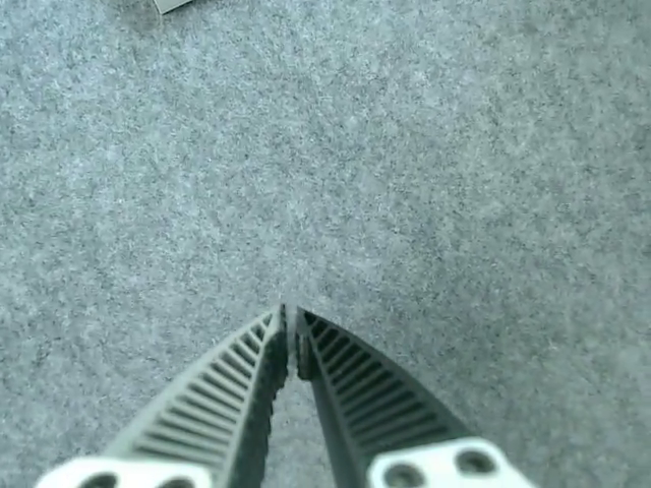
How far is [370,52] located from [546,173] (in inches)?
4.75

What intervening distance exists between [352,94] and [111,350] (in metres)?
0.182

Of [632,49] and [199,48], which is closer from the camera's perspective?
[199,48]

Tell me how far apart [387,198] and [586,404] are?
0.164 m

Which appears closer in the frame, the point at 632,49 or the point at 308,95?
the point at 308,95

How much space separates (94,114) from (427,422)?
0.220 m

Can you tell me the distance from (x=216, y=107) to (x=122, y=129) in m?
0.048

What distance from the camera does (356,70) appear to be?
249 millimetres

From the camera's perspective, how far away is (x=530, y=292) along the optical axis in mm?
259

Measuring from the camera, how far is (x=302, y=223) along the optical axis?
24.4cm

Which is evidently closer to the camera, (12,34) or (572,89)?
(12,34)

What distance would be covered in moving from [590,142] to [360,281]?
0.157 metres

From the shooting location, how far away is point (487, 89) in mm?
259

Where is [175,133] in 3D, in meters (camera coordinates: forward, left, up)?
(0.236, 0.076, 0.057)

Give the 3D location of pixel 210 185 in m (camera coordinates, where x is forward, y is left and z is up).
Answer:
(0.238, 0.059, 0.031)

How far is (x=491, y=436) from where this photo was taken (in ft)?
0.838

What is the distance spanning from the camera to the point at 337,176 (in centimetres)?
24.6

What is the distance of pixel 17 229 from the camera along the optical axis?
0.737ft

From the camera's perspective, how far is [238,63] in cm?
24.1

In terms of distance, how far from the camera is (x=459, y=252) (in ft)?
0.834

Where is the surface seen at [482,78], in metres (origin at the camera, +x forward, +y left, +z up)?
(0.258, -0.089, 0.093)
